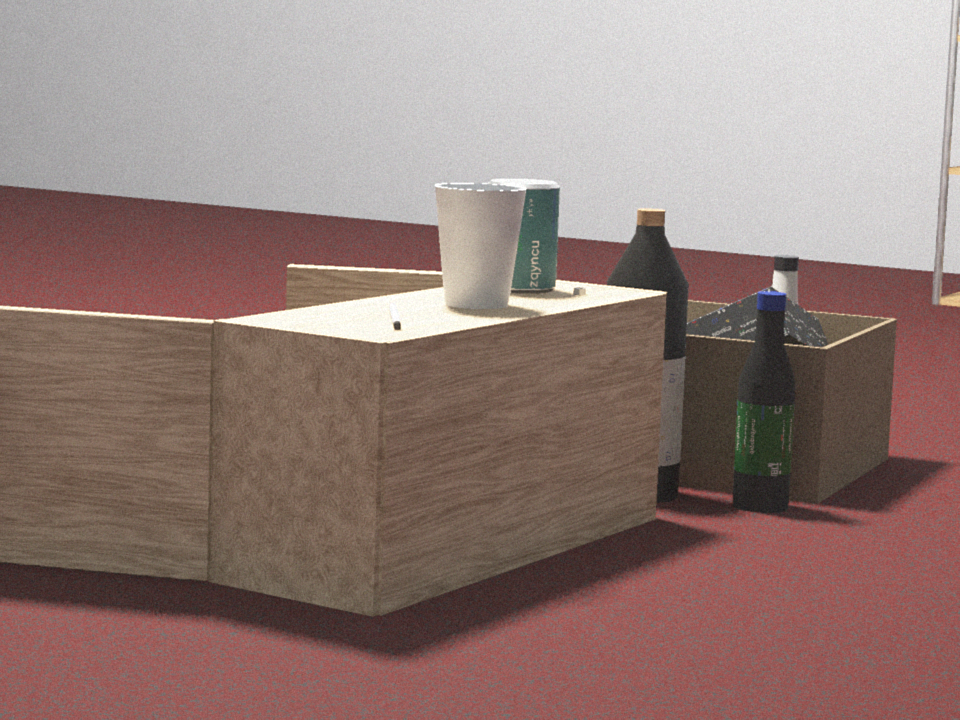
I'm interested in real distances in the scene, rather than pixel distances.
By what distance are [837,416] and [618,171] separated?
9.074ft

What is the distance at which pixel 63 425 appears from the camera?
2.025 m

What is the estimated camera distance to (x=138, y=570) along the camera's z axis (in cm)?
202.9

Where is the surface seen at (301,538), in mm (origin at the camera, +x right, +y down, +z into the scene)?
(-155, 155, 1961)

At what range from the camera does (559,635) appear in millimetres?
1890

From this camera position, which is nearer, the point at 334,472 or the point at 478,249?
the point at 334,472

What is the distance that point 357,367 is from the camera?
1908 millimetres

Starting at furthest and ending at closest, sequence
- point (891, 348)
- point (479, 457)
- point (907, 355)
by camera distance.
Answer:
point (907, 355) > point (891, 348) > point (479, 457)

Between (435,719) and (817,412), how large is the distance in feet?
2.949

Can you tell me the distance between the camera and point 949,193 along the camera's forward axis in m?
4.805

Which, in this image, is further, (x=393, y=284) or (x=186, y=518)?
(x=393, y=284)

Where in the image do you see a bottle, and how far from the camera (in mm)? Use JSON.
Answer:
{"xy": [765, 415], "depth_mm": 2376}

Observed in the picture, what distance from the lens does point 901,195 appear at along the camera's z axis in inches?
191.35

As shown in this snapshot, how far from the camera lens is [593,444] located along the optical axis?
2.213 metres

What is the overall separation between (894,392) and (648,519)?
0.984 metres

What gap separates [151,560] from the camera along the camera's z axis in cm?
202.5

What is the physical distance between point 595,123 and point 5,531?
3.323 meters

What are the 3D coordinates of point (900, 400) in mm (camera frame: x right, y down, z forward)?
(586, 56, 3145)
